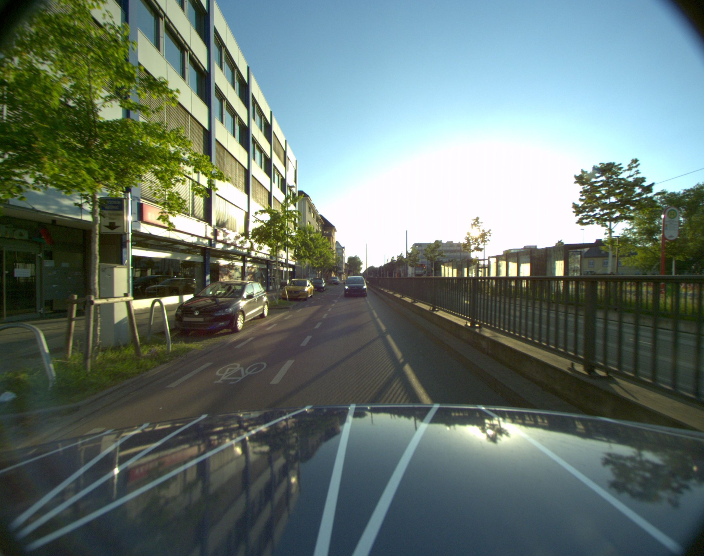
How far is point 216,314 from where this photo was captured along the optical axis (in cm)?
656

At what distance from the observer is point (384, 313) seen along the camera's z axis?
11.1 meters

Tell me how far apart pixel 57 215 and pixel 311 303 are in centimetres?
1151

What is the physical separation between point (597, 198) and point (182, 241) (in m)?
17.4

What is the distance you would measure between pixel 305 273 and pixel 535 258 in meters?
34.0

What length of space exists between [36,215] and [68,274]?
10.5 ft

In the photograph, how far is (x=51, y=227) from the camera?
25.2 ft

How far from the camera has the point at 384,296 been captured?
18.1 meters

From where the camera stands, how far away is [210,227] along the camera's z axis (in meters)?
14.2

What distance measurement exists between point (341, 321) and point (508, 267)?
13947 mm

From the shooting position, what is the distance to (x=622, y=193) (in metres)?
8.62

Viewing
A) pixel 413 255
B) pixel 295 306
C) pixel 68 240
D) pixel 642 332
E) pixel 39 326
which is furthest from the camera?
pixel 413 255

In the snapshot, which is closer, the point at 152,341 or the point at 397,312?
the point at 152,341

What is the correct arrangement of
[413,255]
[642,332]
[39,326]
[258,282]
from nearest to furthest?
[642,332] → [39,326] → [258,282] → [413,255]

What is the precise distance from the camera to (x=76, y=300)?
8.94 m

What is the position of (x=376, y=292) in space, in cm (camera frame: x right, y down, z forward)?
(208, 107, 2254)

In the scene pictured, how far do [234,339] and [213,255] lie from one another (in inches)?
507

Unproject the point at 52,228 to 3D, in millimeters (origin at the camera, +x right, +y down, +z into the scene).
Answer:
(-9434, -1624, 7749)

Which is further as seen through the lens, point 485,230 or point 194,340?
point 485,230

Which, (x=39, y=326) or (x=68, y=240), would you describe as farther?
(x=68, y=240)

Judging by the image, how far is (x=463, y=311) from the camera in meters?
5.47

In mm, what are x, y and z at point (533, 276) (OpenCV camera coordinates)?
(10747, -269, 14799)

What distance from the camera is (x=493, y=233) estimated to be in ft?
59.7
